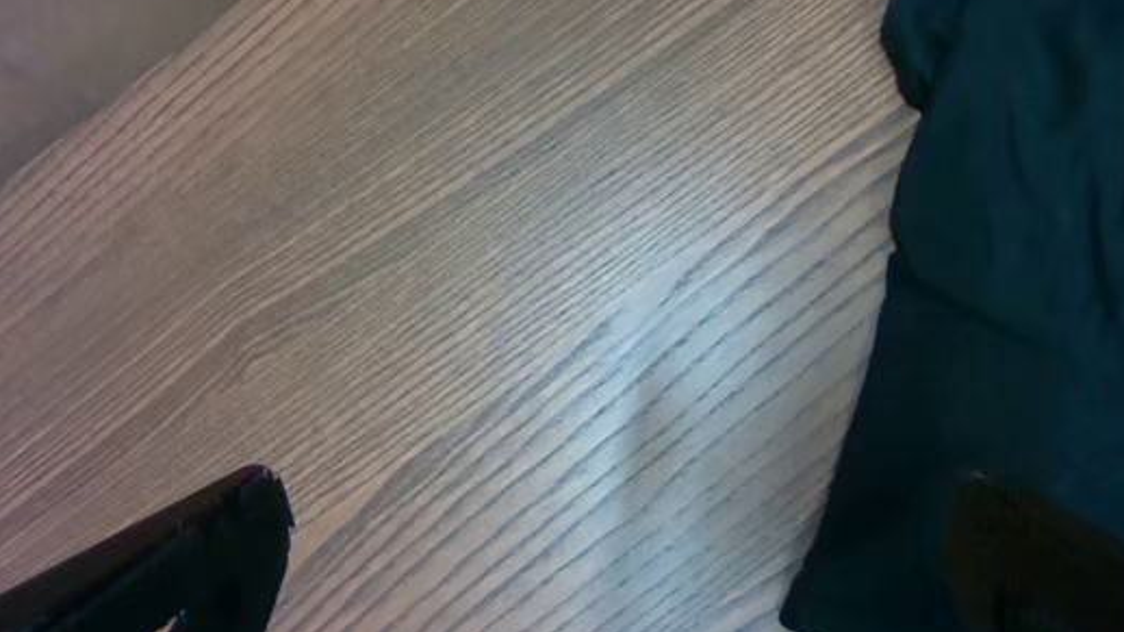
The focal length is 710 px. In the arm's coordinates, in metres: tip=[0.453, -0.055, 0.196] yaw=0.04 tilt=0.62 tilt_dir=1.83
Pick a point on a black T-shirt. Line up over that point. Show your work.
Black T-shirt: pixel (1092, 370)
Spot straight below the gripper: (695, 419)
Offset right in the image: about 0.149 m
Offset up in the image: about 0.020 m
Image right, in the arm's axes = (cos(yaw), sin(yaw)) = (cos(0.04), sin(0.04)) = (0.999, 0.040)
Image up, in the arm's axes = (-sin(yaw), cos(yaw)) = (-0.040, 0.999)
Move = offset right * image right + offset up * image up = 0.149 * (0.999, 0.040) + 0.020 * (-0.040, 0.999) = (0.148, 0.026) m
Goal = tip + move = (0.453, -0.055) + (0.148, 0.026) = (0.601, -0.029) m
Length of the move = sqrt(0.148^2 + 0.026^2) = 0.150 m
Lined up before the move (within 0.02 m)? 0.150 >= 0.02, so no
